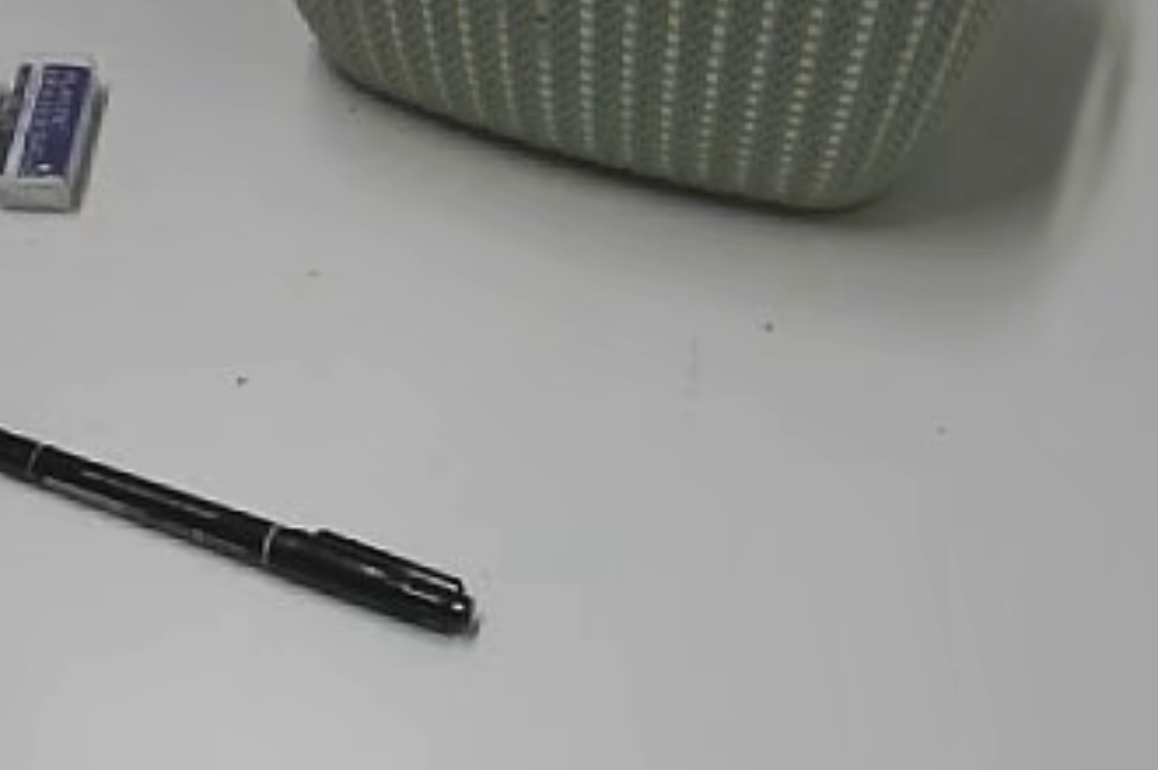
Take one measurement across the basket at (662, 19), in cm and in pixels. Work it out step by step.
Physical span ~ 17.4 cm
Opposite edges: (313, 35), (984, 35)
Apparent span = 984 - 313 = 671 px
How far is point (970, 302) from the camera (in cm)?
43.3
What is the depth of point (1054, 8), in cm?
49.1
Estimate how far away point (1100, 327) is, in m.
0.429
